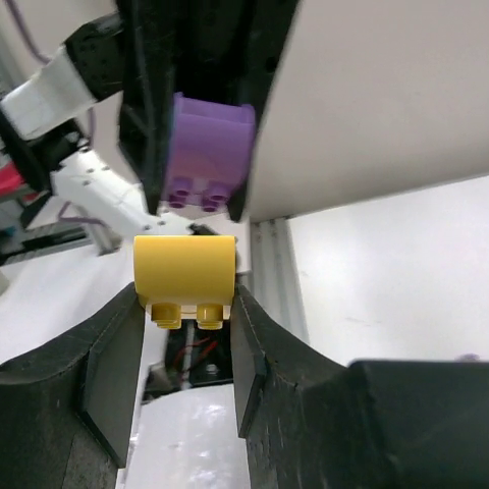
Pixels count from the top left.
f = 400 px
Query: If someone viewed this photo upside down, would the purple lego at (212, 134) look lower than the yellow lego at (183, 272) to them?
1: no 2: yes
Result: 2
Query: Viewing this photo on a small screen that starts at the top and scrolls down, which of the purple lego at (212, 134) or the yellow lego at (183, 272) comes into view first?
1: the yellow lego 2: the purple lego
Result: 2
